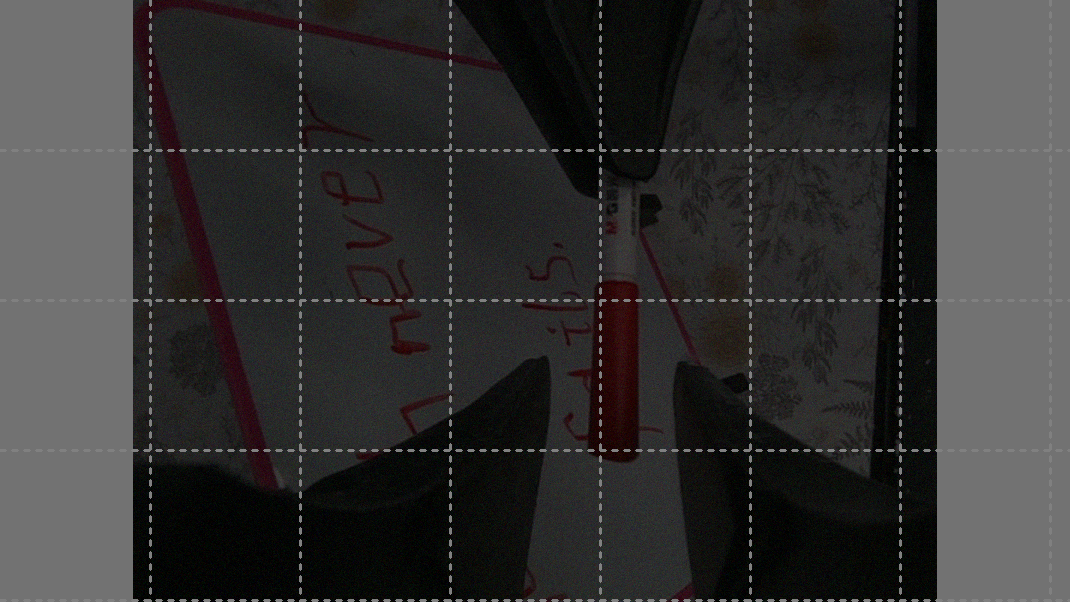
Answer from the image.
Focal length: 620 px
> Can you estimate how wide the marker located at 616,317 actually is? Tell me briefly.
Close to 1.1 cm.
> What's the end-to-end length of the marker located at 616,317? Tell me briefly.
6.7 cm.
